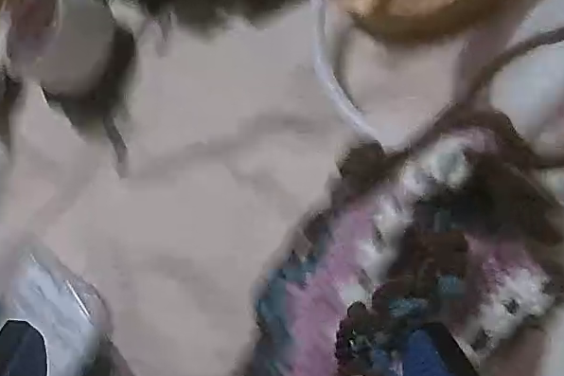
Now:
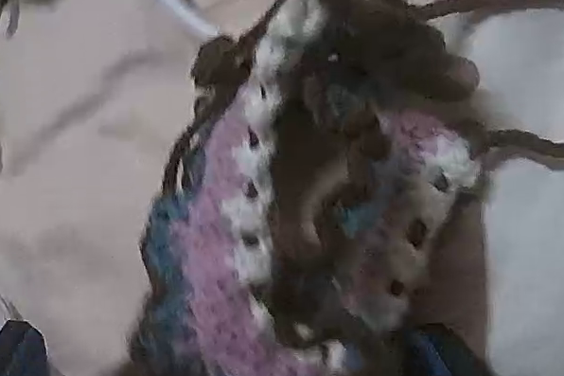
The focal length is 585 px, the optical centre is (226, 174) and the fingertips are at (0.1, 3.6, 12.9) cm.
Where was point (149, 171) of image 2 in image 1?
[274, 229]
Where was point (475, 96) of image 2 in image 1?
out of view
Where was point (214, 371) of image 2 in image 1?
out of view
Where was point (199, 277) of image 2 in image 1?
[302, 336]
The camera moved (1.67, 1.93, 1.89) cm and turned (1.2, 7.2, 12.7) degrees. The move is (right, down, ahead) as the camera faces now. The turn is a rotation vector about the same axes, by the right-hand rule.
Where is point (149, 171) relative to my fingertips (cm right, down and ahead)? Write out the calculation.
Match in image 1: (274, 229)
Lens distortion: small
Without the rotation = (274, 229) rotated by (-1.2, -7.2, -12.7) degrees = (213, 237)
Disparity in y = 237 - 171 = 66 px
Pixels from centre = 237 - 174 = 63 px
Depth = (focal length × move down - pixels from centre × move ahead) / disparity = (585 × 1.93 - 63 × 1.89) / 66 = (1129.05 - 119.07) / 66 = 1009.98 / 66 = 15.3 cm
Right of the camera = (x - centre x) × depth / focal length = (149 - 226) × 15.3 / 585 = -2.0 cm
Down from the camera = (y - centre y) × depth / focal length = (171 - 174) × 15.3 / 585 = -0.1 cm
Offset = (right, down, depth) - fingertips = (-2.0, -0.1, 15.3) - (0.1, 3.6, 12.9) = (-2.1, -3.7, 2.4) cm
If I closed now, would that point be between the fingertips? no
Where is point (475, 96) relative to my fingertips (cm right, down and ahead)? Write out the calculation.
Match in image 1: out of view, so can't triangulate
Depth ≈ 11.1 cm
Right of the camera ≈ 5.1 cm
Down from the camera ≈ -1.6 cm
Offset = (right, down, depth) - fingertips = (5.1, -1.6, 11.1) - (0.1, 3.6, 12.9) = (5.0, -5.2, -1.8) cm
If I closed now, would that point be between the fingertips? no
